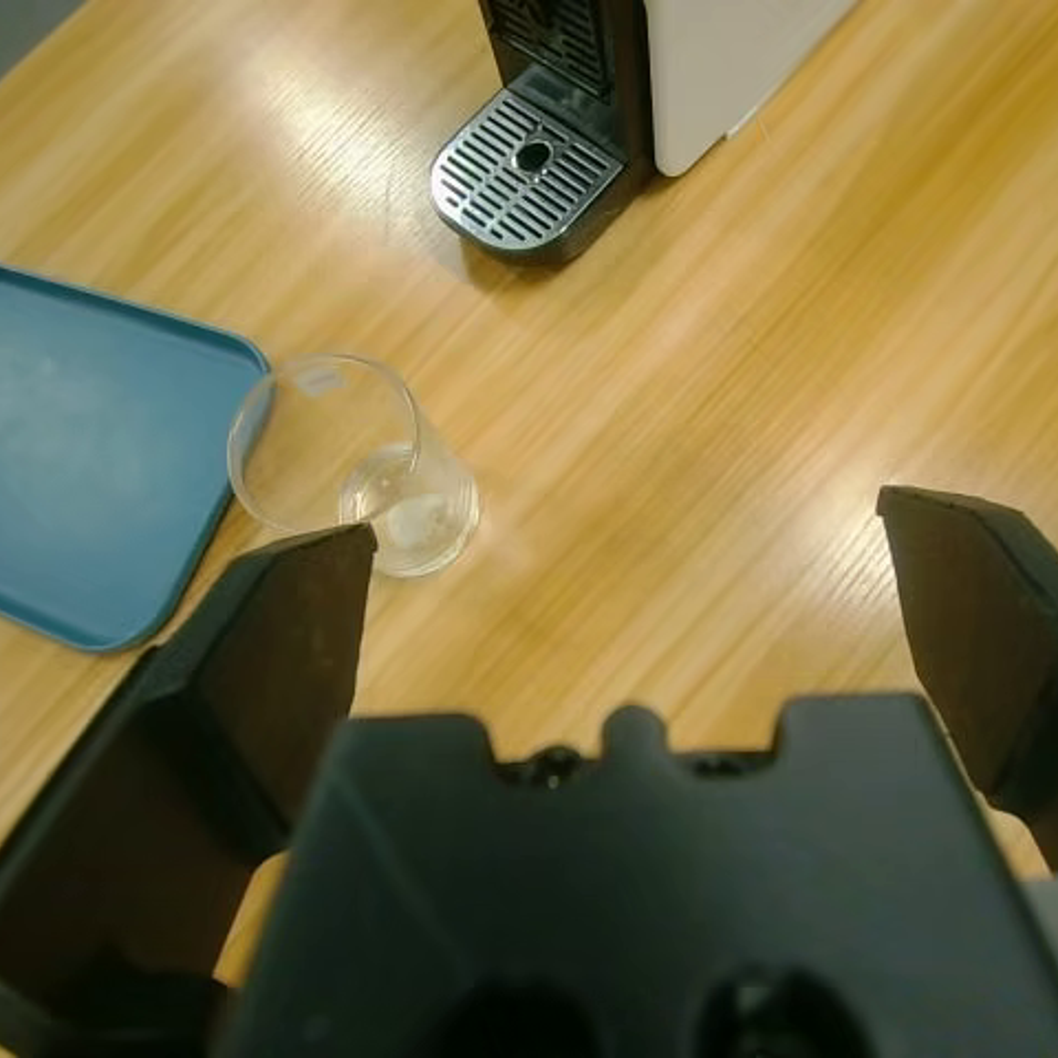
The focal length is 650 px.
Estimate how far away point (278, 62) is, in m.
0.384
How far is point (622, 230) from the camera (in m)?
0.341
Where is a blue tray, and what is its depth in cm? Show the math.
Position in the image: (65, 441)
Edges: (9, 615), (103, 296)
Size in the image = √((103 - 9)² + (615 - 296)²) = 333 px
Actual size ≈ 17.5 cm
Depth = focal length × actual size / size in the image = 650 × 17.5 / 333 = 34.2 cm
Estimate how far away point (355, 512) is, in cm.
31.2
